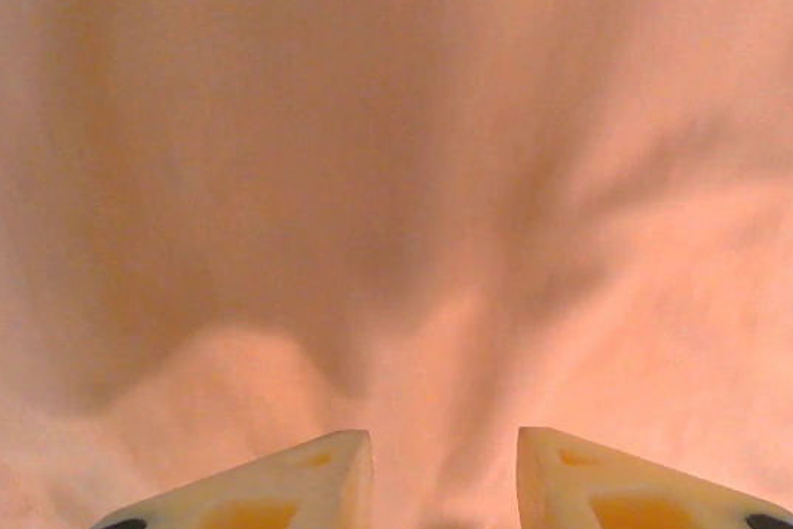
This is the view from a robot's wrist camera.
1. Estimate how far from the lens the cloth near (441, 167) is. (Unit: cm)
10.7 centimetres
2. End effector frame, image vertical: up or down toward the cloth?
up
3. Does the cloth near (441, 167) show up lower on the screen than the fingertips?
no
